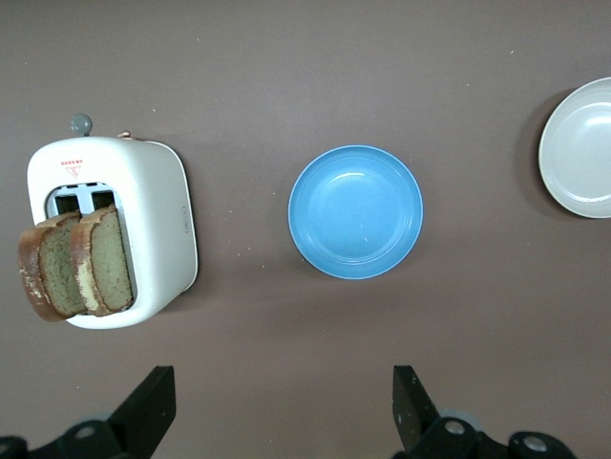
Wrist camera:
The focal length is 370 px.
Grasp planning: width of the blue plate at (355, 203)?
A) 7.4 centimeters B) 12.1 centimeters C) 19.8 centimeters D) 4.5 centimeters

C

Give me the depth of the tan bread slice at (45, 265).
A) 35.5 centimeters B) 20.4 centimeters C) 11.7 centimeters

A

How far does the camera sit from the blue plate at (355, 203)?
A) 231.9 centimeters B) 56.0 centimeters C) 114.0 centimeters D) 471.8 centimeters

B

